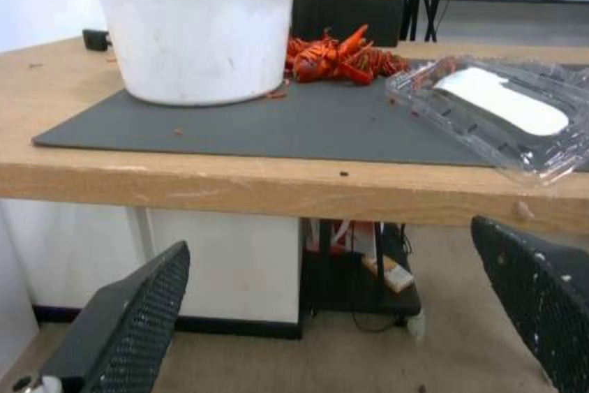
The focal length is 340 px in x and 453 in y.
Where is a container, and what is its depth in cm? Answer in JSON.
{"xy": [199, 40], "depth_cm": 31.7}
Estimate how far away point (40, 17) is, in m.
0.818
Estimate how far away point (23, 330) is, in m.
1.168
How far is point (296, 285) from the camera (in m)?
1.106
